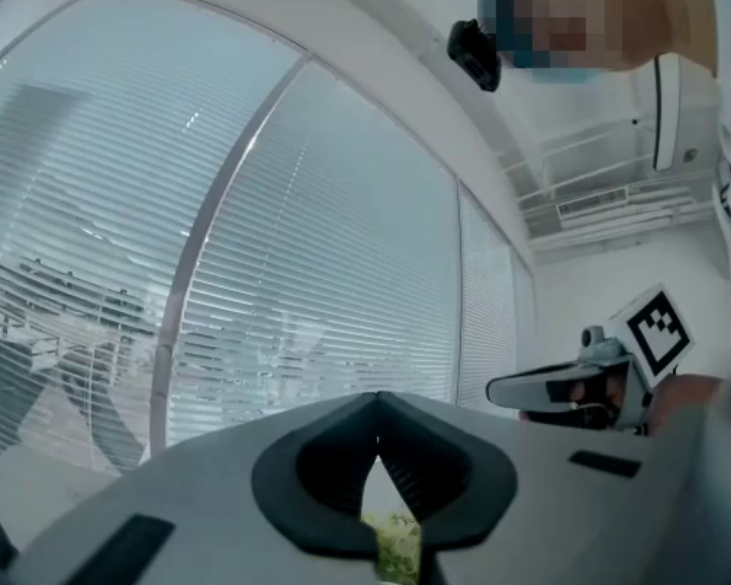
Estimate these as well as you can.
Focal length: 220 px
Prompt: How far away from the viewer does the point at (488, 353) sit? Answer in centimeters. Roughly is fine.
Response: 120 cm

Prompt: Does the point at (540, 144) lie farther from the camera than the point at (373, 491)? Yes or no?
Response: yes

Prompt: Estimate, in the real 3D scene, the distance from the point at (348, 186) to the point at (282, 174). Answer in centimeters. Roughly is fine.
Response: 23 cm

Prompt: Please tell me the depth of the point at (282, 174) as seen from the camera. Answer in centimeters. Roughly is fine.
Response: 55 cm

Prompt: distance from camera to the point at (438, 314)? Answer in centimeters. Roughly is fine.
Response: 92 cm

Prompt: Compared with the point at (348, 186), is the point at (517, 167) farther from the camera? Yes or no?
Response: yes

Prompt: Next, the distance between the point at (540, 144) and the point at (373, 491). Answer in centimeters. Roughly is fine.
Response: 310 cm

